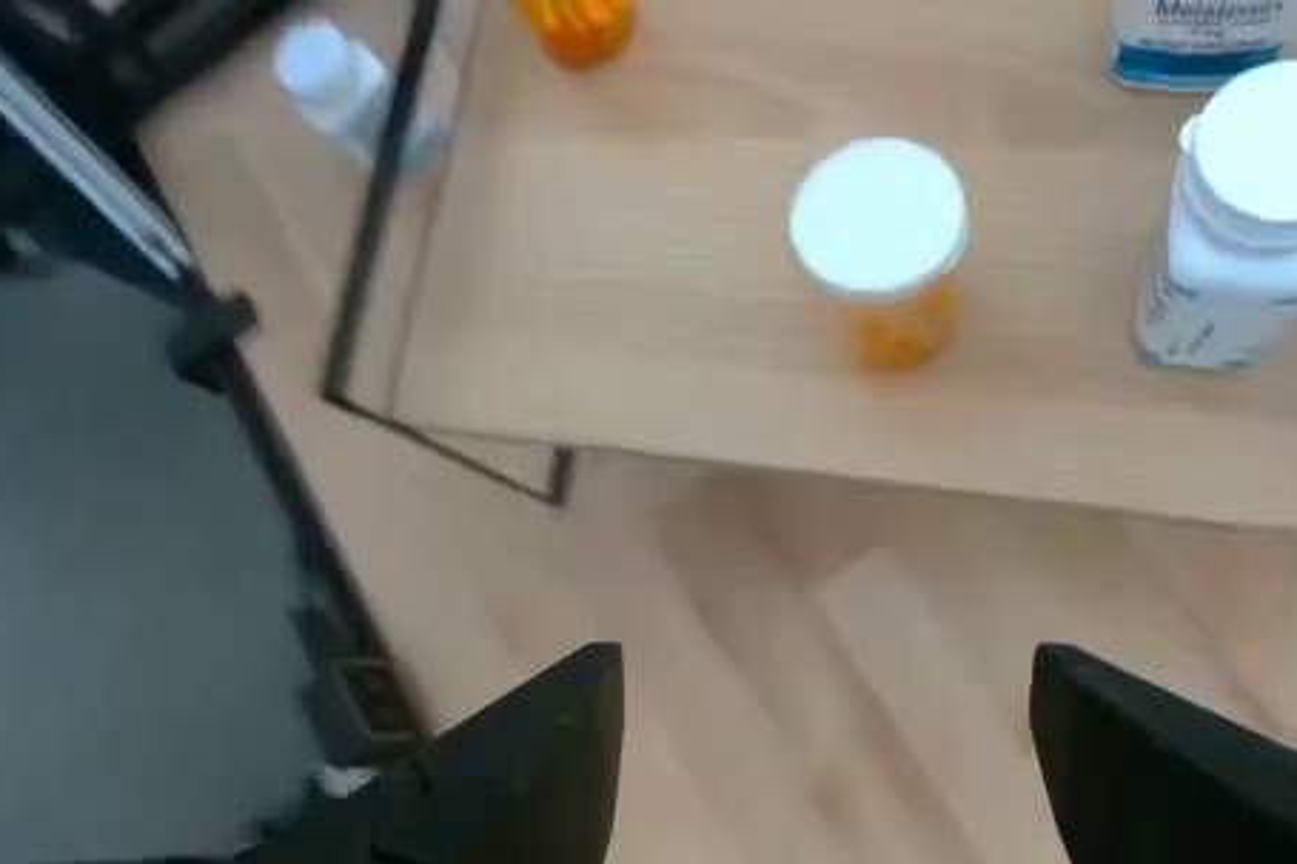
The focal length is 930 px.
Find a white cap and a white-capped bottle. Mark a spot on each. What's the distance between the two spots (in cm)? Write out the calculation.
White cap: pixel (882, 198), depth: about 23.6 cm
White-capped bottle: pixel (332, 69), depth: about 45.8 cm
Difference in the image plane: about 28.0 cm
Depth difference = 45.8 - 23.6 = 22.2 cm
Total distance = sqrt(difference in the image plane^2 + depth difference^2) = sqrt(28.0^2 + 22.2^2) = 35.7 cm
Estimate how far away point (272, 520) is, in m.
0.513
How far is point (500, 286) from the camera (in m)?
0.336
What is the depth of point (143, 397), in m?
0.550
